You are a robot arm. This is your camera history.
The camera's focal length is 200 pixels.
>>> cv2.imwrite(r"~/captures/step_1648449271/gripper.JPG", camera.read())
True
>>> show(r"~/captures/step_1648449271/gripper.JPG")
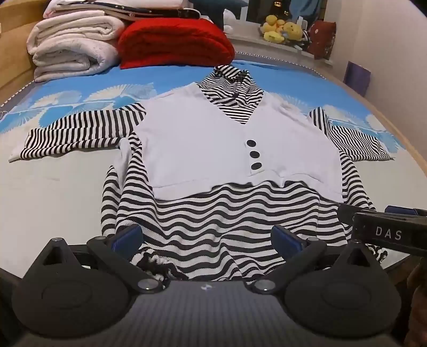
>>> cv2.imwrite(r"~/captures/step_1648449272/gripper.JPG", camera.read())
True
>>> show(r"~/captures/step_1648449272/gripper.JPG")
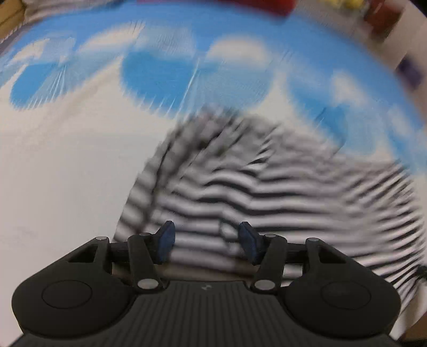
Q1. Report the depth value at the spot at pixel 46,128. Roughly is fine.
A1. It's about 20 cm away.

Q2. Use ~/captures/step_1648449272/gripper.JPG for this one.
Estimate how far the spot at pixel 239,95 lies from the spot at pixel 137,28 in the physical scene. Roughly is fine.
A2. Around 31 cm, point to point.

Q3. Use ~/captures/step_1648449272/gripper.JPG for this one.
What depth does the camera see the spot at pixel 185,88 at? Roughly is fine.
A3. Estimated at 27 cm.

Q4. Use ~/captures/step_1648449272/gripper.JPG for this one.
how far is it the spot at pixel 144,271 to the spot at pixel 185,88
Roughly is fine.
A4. My estimate is 26 cm.

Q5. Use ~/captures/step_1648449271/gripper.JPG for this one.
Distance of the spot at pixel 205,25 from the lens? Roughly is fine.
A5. About 76 cm from the camera.

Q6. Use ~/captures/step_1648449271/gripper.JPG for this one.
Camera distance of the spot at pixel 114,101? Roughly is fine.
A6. Depth: 54 cm.

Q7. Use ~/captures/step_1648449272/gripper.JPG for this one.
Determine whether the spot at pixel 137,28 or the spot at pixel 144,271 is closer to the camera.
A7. The spot at pixel 144,271, it seems.

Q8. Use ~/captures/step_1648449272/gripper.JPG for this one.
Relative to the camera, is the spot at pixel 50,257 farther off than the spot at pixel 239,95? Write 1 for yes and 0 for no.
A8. 0

